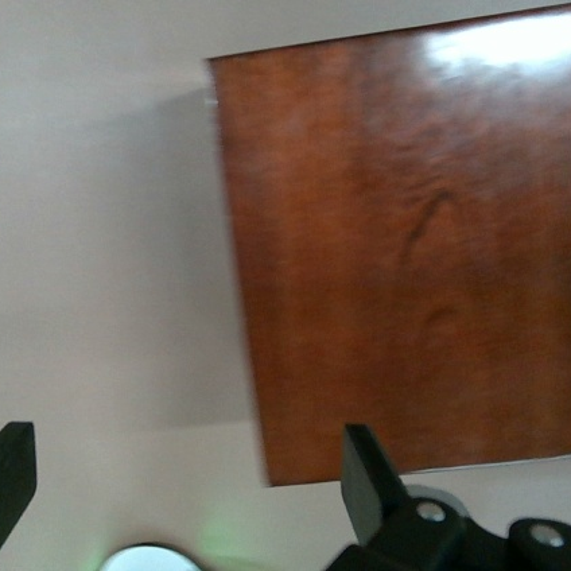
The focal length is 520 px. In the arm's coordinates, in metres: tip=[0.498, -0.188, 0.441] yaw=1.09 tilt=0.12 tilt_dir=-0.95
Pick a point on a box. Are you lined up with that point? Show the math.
Box: pixel (404, 248)
Where the gripper would land: (233, 230)
Offset right in the image ≈ 0.133 m
Offset up in the image ≈ 0.019 m, ignoring height (the point only appears below the landing spot because of the viewpoint)
Image right, in the arm's axes = (cos(yaw), sin(yaw)) = (cos(1.09), sin(1.09)) = (0.462, 0.887)
Image up, in the arm's axes = (-sin(yaw), cos(yaw)) = (-0.887, 0.462)
Move = offset right * image right + offset up * image up = 0.133 * (0.462, 0.887) + 0.019 * (-0.887, 0.462) = (0.045, 0.127) m
New position = tip + move = (0.498, -0.188) + (0.045, 0.127) = (0.543, -0.061) m
Length of the move = sqrt(0.045^2 + 0.127^2) = 0.135 m
Lined up (within 0.02 m)? 0.135 >= 0.02, so no
